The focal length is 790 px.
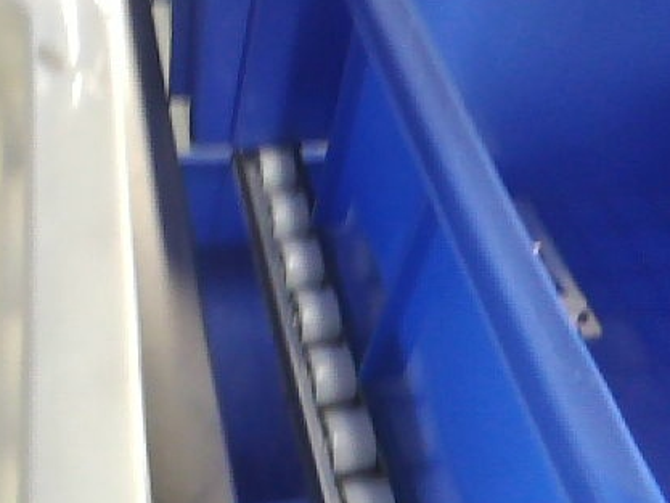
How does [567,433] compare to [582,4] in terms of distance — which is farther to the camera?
[582,4]

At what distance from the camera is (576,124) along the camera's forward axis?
1.660ft

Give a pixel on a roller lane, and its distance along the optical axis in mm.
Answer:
[330,388], 431 mm

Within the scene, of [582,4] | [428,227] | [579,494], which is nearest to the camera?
[579,494]

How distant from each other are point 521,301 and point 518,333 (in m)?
0.010

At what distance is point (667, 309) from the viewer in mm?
511

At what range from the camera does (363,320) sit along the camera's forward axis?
0.439m

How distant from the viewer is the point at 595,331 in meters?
0.485

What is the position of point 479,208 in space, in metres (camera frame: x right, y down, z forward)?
(0.046, -0.014, 0.259)

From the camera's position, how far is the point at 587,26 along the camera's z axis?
1.467 ft

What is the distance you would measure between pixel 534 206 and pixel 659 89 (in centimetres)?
10.2

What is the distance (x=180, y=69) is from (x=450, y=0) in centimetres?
18.2

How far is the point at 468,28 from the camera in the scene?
42.7 cm

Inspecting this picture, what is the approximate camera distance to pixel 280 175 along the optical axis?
0.523 metres

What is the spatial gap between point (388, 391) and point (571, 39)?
0.217 m

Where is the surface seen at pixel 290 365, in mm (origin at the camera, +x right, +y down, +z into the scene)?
(-25, 64, 445)

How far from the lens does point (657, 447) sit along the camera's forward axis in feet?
1.455

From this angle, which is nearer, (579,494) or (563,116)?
(579,494)
